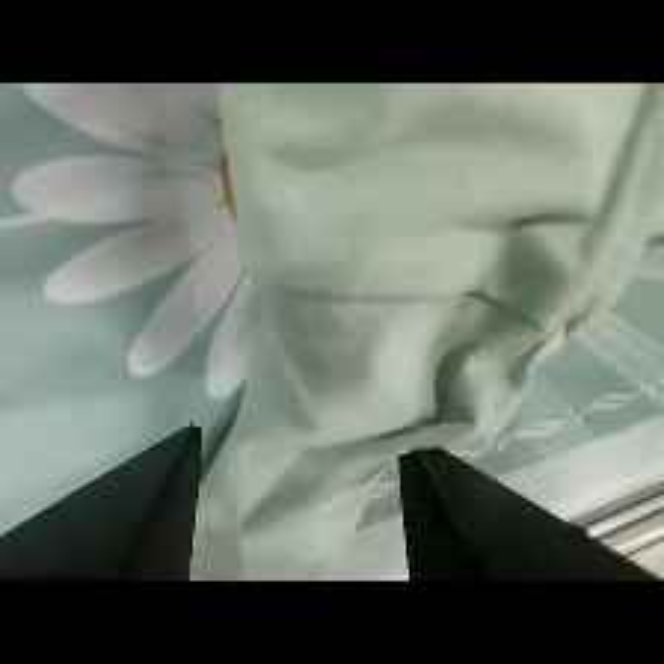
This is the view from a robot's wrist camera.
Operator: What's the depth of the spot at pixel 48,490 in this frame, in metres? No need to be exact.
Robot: about 0.18 metres
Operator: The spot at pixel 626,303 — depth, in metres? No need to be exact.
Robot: about 0.24 metres
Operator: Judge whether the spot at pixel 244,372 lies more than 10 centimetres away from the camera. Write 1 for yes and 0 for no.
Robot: 1
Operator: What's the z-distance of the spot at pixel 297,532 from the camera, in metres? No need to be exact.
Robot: about 0.22 metres
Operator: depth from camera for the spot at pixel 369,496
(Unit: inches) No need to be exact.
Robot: about 9 inches
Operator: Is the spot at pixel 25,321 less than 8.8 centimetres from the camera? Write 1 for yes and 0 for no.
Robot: 0
